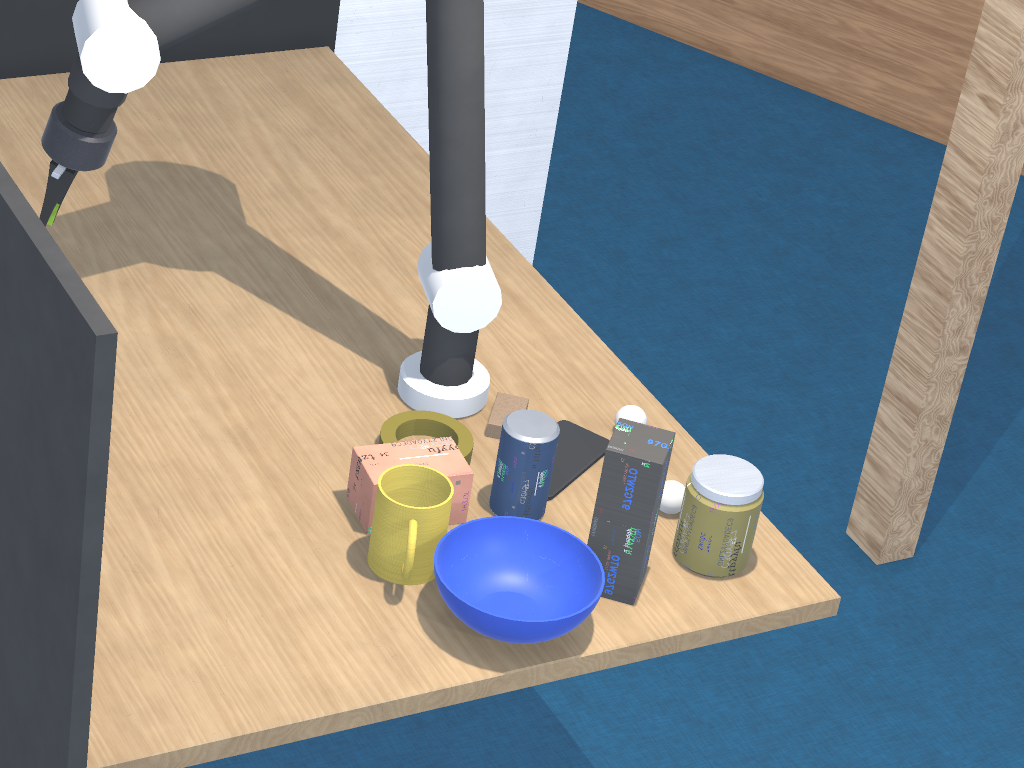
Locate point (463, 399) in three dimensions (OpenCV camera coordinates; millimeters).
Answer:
(-59, 19, 3191)

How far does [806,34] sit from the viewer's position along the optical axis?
19.540 feet

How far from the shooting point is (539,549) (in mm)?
2946

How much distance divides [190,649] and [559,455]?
587 mm

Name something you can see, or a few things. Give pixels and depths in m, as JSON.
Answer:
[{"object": "bowl", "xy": [517, 578], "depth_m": 2.940}, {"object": "ball", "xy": [672, 497], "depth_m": 3.079}]

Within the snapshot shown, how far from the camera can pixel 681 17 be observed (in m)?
6.112

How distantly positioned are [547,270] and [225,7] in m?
2.384

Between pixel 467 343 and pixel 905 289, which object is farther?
pixel 905 289

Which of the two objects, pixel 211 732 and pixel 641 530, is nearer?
pixel 211 732

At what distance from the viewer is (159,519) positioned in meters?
2.954

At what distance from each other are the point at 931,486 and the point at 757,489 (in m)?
1.538

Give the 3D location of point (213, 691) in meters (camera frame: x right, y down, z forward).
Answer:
(-0.309, 0.318, 2.721)

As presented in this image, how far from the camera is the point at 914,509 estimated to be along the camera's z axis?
4.450 metres

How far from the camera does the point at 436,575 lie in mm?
2837

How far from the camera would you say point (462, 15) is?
2.922 meters

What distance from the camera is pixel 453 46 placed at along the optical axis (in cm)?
294.3

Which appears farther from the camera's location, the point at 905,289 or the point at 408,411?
the point at 905,289

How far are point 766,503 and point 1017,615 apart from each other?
0.477 m
